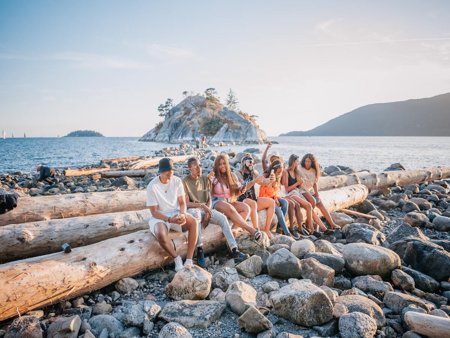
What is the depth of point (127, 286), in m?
3.846
